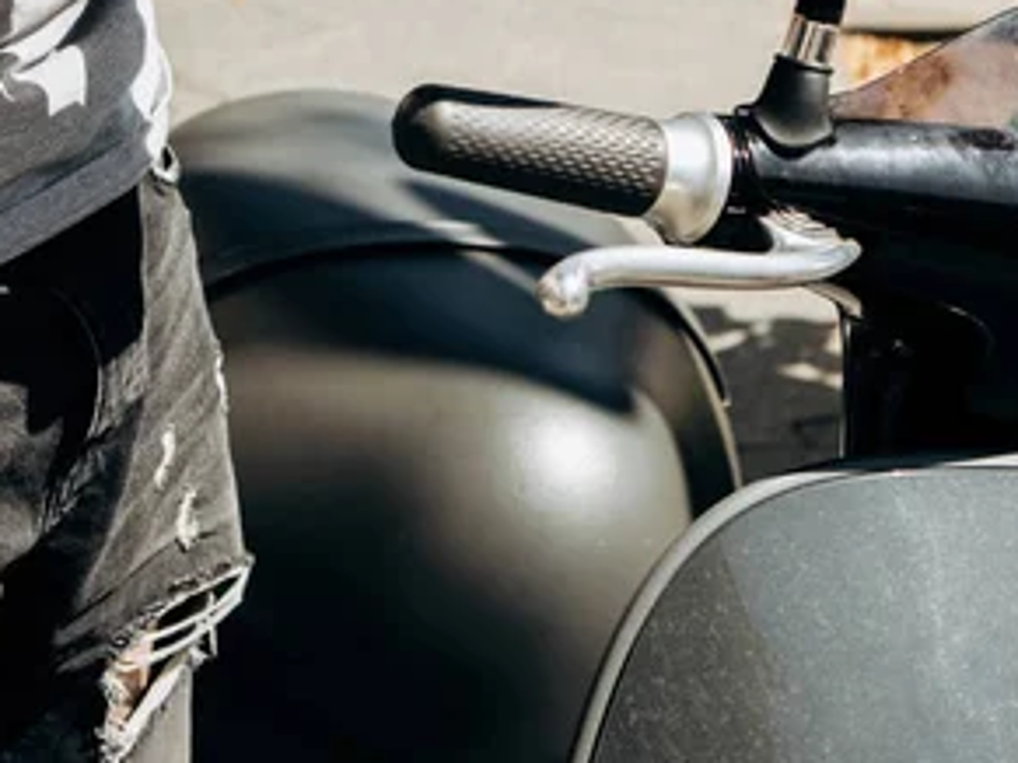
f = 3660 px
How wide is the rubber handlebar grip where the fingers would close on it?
around 0.04 m
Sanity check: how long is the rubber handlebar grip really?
around 0.12 m
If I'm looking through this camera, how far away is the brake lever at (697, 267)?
around 1.52 m
